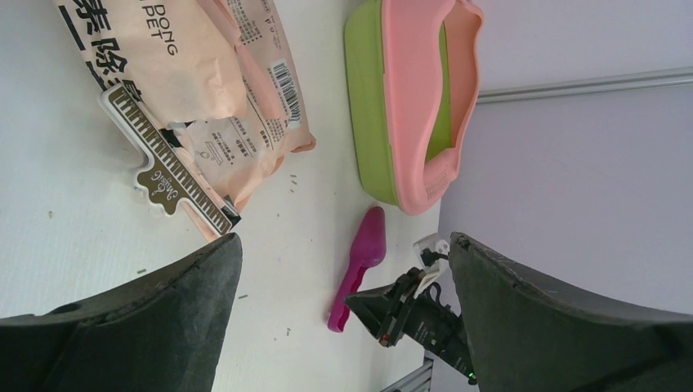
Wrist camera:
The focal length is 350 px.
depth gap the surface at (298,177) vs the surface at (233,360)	7.7 cm
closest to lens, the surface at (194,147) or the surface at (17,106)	the surface at (17,106)
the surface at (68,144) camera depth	25.9 cm
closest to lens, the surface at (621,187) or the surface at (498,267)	the surface at (498,267)
